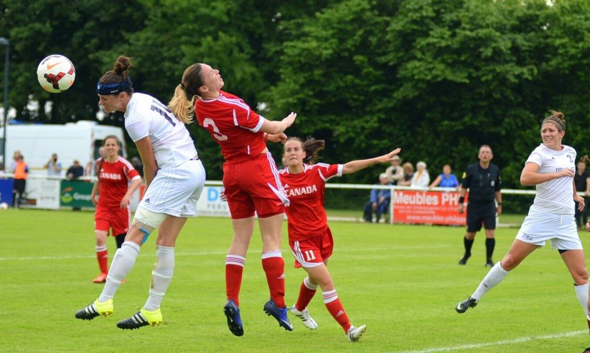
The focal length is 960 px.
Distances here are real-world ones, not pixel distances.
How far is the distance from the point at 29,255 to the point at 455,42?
85.6ft

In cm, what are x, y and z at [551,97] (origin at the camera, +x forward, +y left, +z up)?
(4206, -1126, 346)

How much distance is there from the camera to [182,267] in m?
16.0

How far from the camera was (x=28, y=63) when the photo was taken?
166ft

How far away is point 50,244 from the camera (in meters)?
20.2

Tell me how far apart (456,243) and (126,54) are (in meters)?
28.3

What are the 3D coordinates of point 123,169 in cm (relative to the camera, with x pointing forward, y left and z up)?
(1450, 256, 10)

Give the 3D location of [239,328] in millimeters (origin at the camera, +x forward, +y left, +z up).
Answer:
(8338, 477, -1309)

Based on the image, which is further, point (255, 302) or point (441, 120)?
point (441, 120)

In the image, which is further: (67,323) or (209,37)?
(209,37)

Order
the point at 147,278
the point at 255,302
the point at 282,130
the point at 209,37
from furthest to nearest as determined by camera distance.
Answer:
the point at 209,37, the point at 147,278, the point at 255,302, the point at 282,130

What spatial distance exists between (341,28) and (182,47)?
24.3 feet

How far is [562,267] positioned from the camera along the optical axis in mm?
16881

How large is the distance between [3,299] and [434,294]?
543cm

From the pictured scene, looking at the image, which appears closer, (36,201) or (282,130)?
(282,130)

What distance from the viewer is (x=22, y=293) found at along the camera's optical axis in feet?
40.1

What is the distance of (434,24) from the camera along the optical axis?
41286 millimetres

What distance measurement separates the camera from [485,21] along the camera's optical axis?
40.4 meters

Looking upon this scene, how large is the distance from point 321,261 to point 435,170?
33971 mm

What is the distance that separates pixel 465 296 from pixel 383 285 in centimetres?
150

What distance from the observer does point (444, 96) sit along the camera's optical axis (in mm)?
41640

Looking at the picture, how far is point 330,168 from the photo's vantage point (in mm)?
9558

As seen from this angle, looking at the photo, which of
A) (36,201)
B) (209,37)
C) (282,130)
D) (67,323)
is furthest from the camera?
(209,37)
